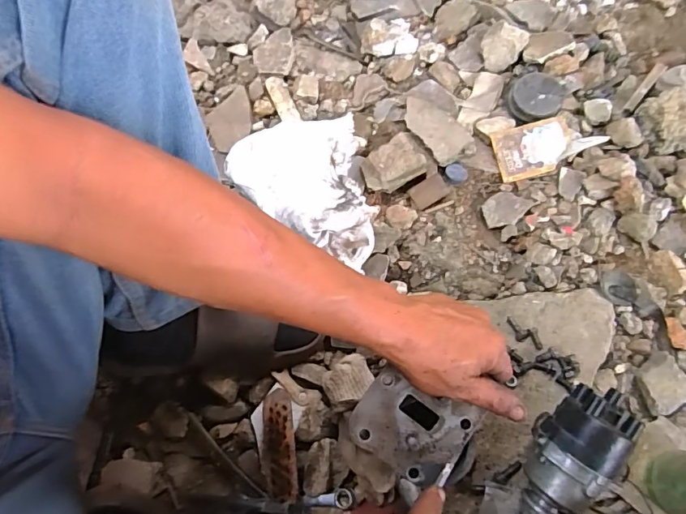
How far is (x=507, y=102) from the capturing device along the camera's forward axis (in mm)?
675

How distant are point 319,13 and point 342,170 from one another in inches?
13.56

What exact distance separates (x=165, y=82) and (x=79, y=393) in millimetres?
272

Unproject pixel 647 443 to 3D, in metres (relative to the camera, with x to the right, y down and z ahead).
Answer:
(0.322, 0.198, 0.495)

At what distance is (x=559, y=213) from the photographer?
616 millimetres

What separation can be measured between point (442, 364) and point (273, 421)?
239 millimetres

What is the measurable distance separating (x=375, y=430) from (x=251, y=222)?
0.21 m

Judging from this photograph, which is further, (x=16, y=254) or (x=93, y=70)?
(x=16, y=254)

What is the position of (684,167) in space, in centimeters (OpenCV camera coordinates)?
(44.8, -11.7, 61.3)

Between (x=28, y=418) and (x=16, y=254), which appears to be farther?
(x=28, y=418)

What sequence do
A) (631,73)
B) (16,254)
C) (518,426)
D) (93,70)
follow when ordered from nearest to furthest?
(93,70)
(16,254)
(518,426)
(631,73)

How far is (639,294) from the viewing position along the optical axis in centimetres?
56.7

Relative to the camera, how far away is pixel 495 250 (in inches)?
23.65

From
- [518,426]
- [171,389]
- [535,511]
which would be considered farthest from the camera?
[171,389]

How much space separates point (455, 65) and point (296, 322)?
53.9cm

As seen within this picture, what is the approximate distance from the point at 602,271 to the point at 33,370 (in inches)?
23.93

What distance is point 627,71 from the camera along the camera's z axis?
67.5 centimetres

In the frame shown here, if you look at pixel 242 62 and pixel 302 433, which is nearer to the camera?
pixel 302 433

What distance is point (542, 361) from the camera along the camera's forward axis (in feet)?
1.72

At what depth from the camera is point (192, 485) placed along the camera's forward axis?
1.737 ft

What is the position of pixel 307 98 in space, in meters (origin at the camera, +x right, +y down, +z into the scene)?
(-0.051, -0.231, 0.683)

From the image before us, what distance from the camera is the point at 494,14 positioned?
0.72 m

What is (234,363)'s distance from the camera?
0.54 metres
